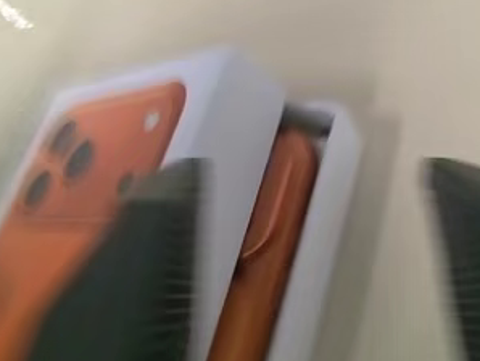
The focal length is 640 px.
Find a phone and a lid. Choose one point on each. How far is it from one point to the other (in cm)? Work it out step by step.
Phone: at (279, 200), depth ≈ 16.4 cm
Lid: at (237, 121), depth ≈ 16.5 cm
Gap in the image plane ≈ 2.3 cm
Depth gap = 16.5 − 16.4 = 0.1 cm
Straight-line distance = √(gap in the image plane² + depth gap²) = √(2.3² + 0.1²) = 2.3 cm
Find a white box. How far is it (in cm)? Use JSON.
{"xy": [316, 236], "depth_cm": 16.6}
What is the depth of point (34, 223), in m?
0.197
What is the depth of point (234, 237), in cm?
15.5
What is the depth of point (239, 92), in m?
0.168
